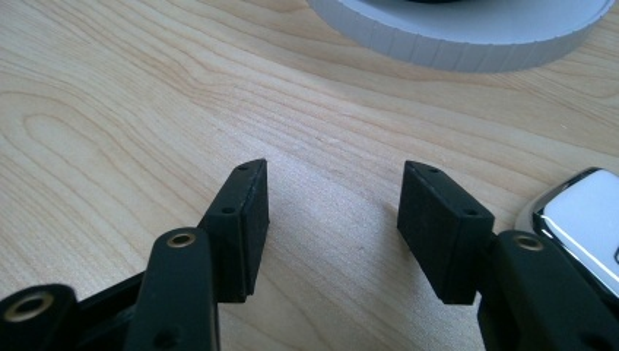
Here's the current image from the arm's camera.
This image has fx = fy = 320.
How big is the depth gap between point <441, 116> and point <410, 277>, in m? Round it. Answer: 0.03m.
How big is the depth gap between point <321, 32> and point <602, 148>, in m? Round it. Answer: 0.03m.
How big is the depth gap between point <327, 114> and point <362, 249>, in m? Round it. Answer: 0.03m.
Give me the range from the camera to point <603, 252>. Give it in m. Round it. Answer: 0.09m.
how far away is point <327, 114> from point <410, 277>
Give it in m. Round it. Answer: 0.07m.
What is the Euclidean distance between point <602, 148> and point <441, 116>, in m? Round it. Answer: 0.06m.
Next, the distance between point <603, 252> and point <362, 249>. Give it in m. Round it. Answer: 0.07m.
